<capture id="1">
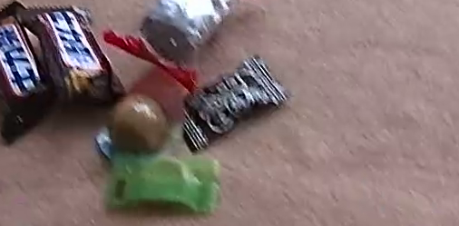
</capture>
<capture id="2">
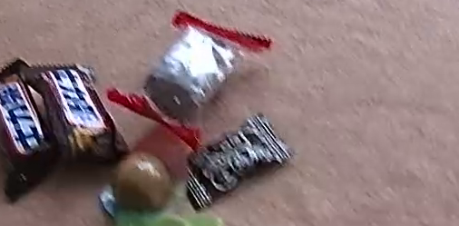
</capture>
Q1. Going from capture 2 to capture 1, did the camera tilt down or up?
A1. Down

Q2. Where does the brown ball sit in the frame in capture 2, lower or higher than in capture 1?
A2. Lower

